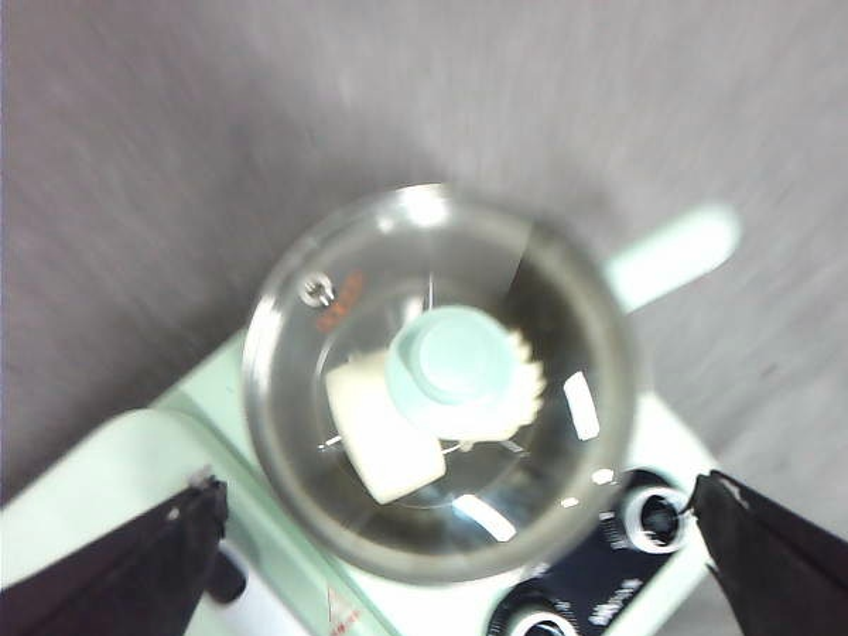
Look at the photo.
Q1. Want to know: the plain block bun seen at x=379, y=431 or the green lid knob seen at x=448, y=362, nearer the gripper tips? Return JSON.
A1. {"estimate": "green lid knob"}

